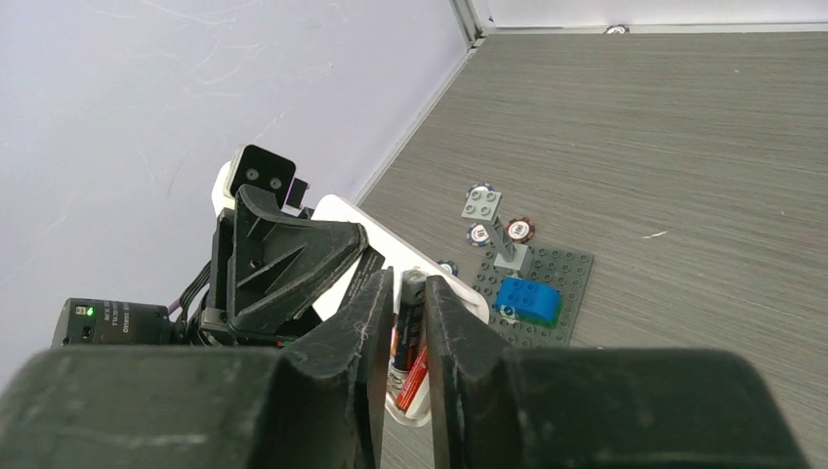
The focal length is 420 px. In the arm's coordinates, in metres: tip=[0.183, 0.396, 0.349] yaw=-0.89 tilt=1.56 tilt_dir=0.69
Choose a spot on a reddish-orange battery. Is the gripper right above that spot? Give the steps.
Reddish-orange battery: pixel (418, 373)
Where the gripper would land: (580, 457)
Error right in the image ≈ -0.004 m
Error up in the image ≈ -0.026 m, ignoring height (the point only appears above the landing spot because of the viewpoint)
Image right, in the arm's axes = (cos(yaw), sin(yaw)) = (cos(-0.89), sin(-0.89)) = (0.629, -0.777)
Image up, in the arm's axes = (-sin(yaw), cos(yaw)) = (0.777, 0.629)
Move = error right × image right + error up × image up = -0.004 × (0.629, -0.777) + (-0.026) × (0.777, 0.629) = (-0.023, -0.013) m
New position = tip + move = (0.183, 0.396) + (-0.023, -0.013) = (0.160, 0.383) m
Distance to move = √((-0.023)² + (-0.013)²) = 0.026 m
Lined up (within 0.02 m)? 0.026 ≥ 0.02, so no
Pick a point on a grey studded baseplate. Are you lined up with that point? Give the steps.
Grey studded baseplate: pixel (561, 266)
Where the gripper would land: (580, 457)
Error right in the image ≈ 0.027 m, ignoring height (the point only appears left of the landing spot because of the viewpoint)
Error up in the image ≈ 0.191 m
Image right, in the arm's axes = (cos(yaw), sin(yaw)) = (cos(-0.89), sin(-0.89)) = (0.629, -0.777)
Image up, in the arm's axes = (-sin(yaw), cos(yaw)) = (0.777, 0.629)
Move = error right × image right + error up × image up = 0.027 × (0.629, -0.777) + 0.191 × (0.777, 0.629) = (0.165, 0.099) m
New position = tip + move = (0.183, 0.396) + (0.165, 0.099) = (0.348, 0.495) m
Distance to move = √(0.165² + 0.099²) = 0.192 m
Lined up (within 0.02 m)? 0.192 ≥ 0.02, so no
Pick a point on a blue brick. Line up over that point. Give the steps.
Blue brick: pixel (530, 297)
Where the gripper would land: (580, 457)
Error right in the image ≈ -0.008 m
Error up in the image ≈ 0.140 m
Image right, in the arm's axes = (cos(yaw), sin(yaw)) = (cos(-0.89), sin(-0.89)) = (0.629, -0.777)
Image up, in the arm's axes = (-sin(yaw), cos(yaw)) = (0.777, 0.629)
Move = error right × image right + error up × image up = -0.008 × (0.629, -0.777) + 0.140 × (0.777, 0.629) = (0.104, 0.094) m
New position = tip + move = (0.183, 0.396) + (0.104, 0.094) = (0.287, 0.490) m
Distance to move = √(0.104² + 0.094²) = 0.140 m
Already lined up (within 0.02 m)? 0.140 ≥ 0.02, so no
